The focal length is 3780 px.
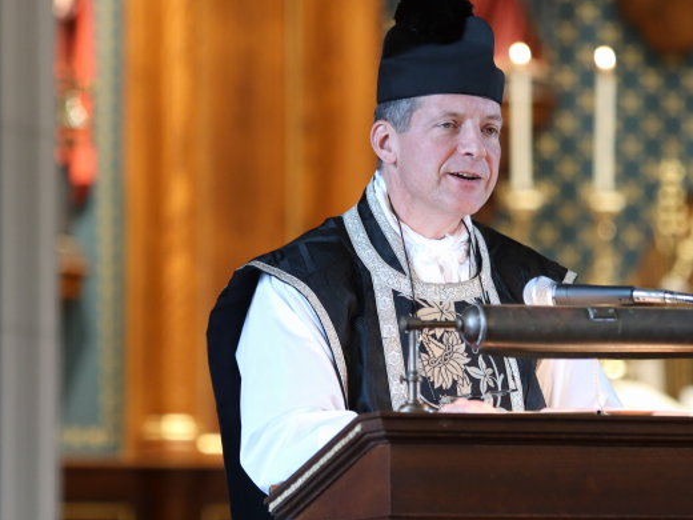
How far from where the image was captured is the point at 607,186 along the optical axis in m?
15.8

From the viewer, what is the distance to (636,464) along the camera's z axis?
187 inches

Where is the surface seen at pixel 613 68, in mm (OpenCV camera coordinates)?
(1196, -856, 16882)

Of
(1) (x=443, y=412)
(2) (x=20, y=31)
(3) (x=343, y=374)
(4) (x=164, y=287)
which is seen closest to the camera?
(1) (x=443, y=412)

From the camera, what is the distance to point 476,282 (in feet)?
23.6

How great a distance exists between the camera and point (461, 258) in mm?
7290

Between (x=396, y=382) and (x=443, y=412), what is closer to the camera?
(x=443, y=412)

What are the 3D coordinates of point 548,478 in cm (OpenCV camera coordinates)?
(25, 27, 469)

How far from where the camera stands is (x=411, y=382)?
15.7 feet

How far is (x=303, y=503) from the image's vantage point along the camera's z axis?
5.42 m

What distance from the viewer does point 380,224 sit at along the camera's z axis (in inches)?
282

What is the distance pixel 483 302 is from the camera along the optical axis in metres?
7.11

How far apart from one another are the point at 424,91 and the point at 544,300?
1.32 metres

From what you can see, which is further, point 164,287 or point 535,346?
point 164,287

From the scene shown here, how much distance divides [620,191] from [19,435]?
21.0 ft

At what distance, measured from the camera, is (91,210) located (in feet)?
51.0

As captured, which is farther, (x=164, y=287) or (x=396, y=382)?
(x=164, y=287)

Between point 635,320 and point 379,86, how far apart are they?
2.12 m

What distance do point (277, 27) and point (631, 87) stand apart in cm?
203

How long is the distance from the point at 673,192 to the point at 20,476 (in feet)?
19.9

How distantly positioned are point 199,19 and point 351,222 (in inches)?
326

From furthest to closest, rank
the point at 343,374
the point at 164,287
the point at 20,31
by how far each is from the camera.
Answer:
the point at 164,287 > the point at 20,31 > the point at 343,374

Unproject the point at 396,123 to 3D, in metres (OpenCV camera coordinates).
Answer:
(0.09, -0.25, 7.00)
